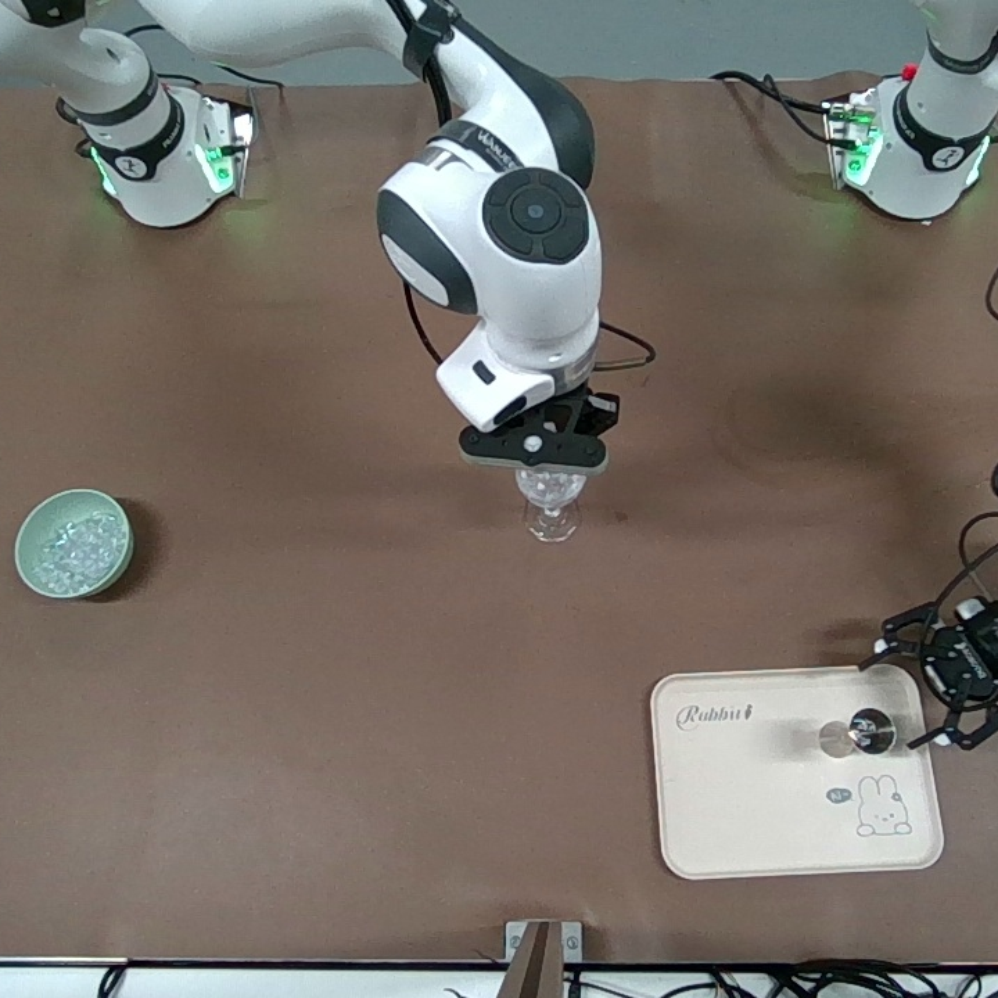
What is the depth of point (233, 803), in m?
1.02
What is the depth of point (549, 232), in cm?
57.1
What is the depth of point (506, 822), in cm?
101.1
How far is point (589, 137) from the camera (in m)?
0.66
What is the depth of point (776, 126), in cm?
134.4
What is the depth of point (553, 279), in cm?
58.1
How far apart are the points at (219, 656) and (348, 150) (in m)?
0.75
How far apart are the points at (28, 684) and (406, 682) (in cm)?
44.6
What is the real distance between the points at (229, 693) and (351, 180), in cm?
73.8
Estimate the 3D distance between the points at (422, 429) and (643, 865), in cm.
58.7
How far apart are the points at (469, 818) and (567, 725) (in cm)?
14.9
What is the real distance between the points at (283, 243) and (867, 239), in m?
0.81
